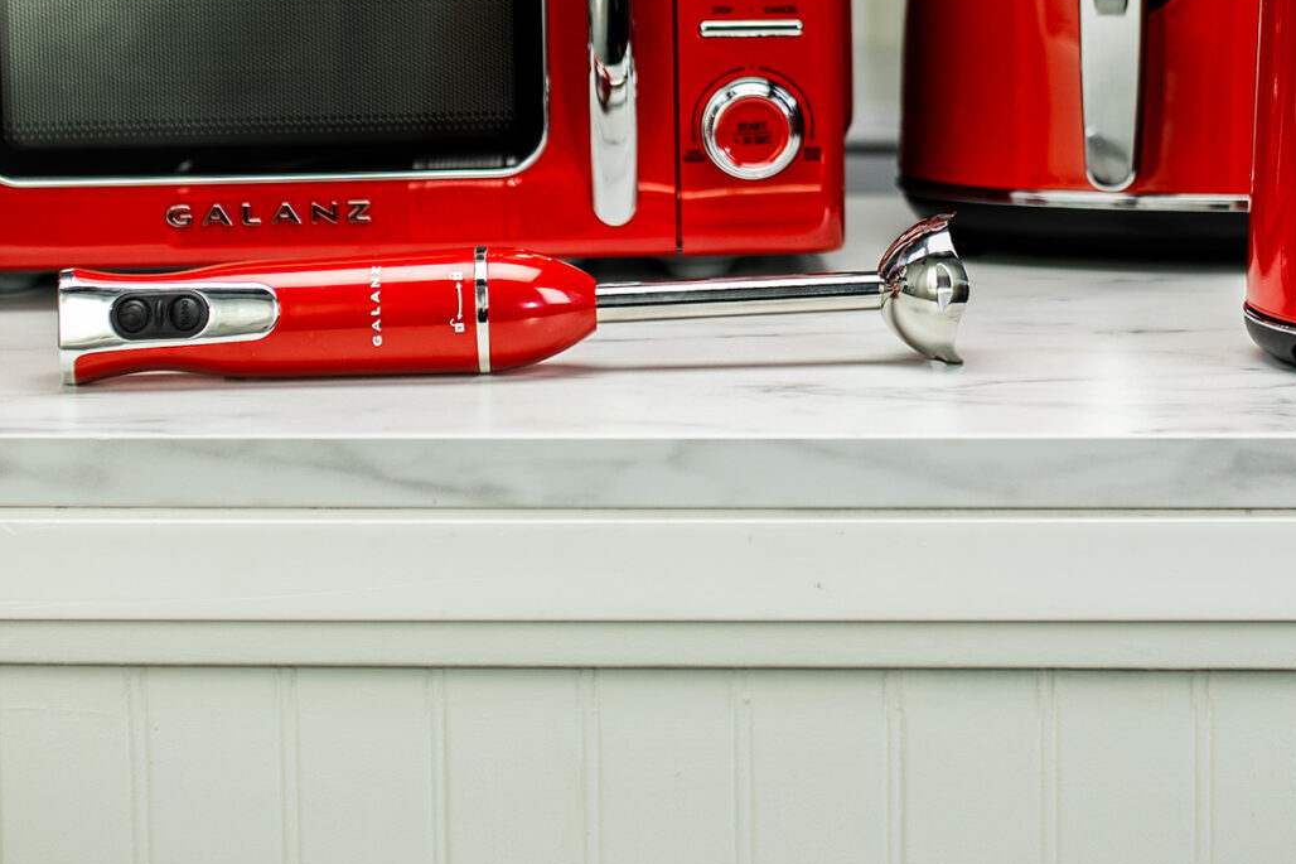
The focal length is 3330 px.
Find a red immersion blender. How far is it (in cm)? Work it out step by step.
Position in the image: (455, 312)
Endpoints: (62, 324), (966, 285)
Apparent size = sqrt((966 - 62)**2 + (324 - 285)**2) = 905 px
True size ~ 38.0 cm
Depth = focal length * true size / apparent size = 3330 * 38.0 / 905 = 139.8 cm
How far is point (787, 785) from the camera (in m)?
1.337
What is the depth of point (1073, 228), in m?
1.654
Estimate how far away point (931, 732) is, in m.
1.331
